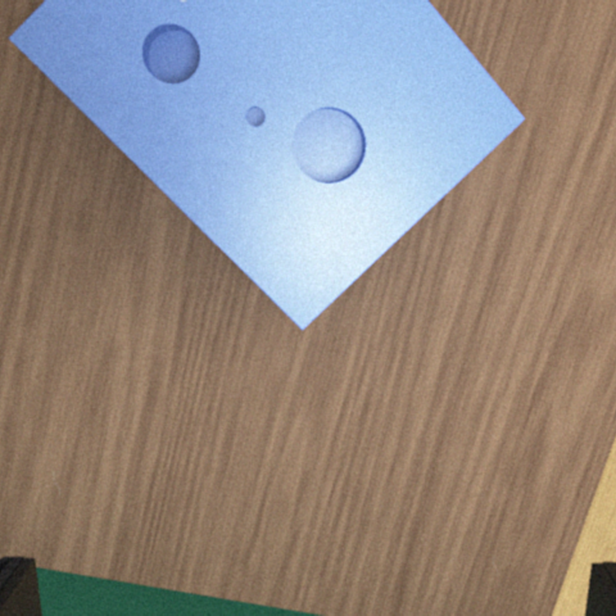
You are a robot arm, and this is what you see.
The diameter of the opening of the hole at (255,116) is 1.0 cm.
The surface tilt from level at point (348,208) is 0 deg.
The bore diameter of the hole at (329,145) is 4.1 cm.
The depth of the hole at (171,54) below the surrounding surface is 2.2 cm.
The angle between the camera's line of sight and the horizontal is 77 deg.
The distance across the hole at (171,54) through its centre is 3.0 cm.
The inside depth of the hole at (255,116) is 0.9 cm.
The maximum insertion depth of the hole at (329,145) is 1.6 cm.
